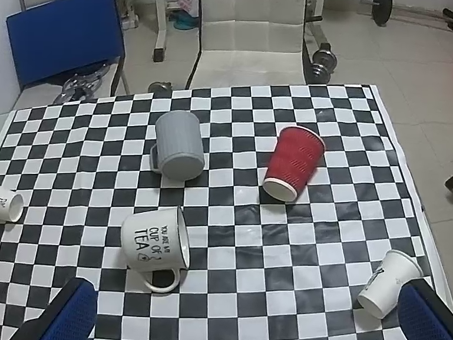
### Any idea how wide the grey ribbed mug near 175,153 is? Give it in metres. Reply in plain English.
The grey ribbed mug near 175,153 measures 0.087 metres across.

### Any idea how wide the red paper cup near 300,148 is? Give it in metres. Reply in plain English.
The red paper cup near 300,148 measures 0.075 metres across.

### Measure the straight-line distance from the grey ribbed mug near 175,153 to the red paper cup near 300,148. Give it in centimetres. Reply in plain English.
The distance of the grey ribbed mug near 175,153 from the red paper cup near 300,148 is about 21.1 centimetres.

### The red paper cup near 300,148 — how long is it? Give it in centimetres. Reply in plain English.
The actual length of the red paper cup near 300,148 is close to 13.1 centimetres.

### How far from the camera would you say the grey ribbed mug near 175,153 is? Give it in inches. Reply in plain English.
Along the camera's viewing axis, the grey ribbed mug near 175,153 is 23.8 inches out.

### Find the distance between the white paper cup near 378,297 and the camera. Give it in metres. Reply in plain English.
The white paper cup near 378,297 appears at a camera distance of 0.482 metres.

